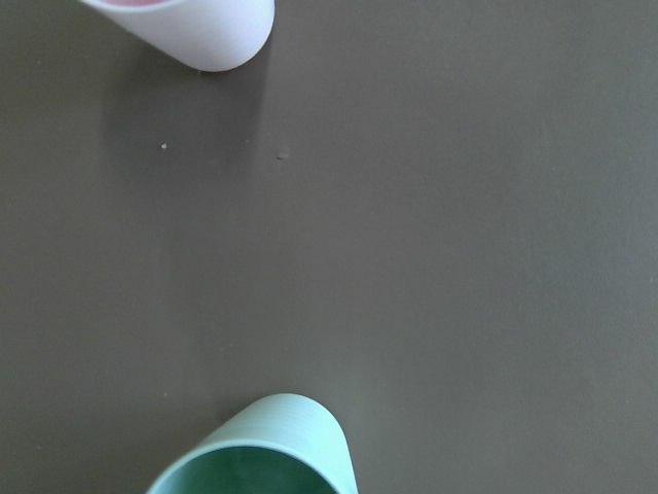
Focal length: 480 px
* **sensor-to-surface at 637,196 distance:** 21.7 centimeters
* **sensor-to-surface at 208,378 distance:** 23.1 centimeters
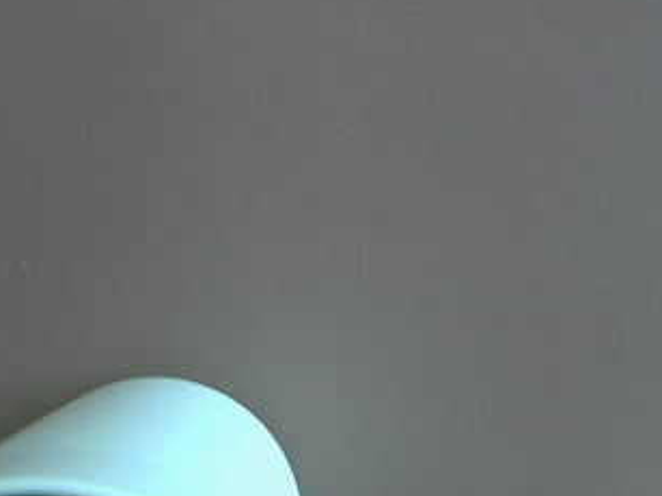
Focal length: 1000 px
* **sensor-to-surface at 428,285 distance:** 20.2 centimeters
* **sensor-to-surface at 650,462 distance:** 20.6 centimeters
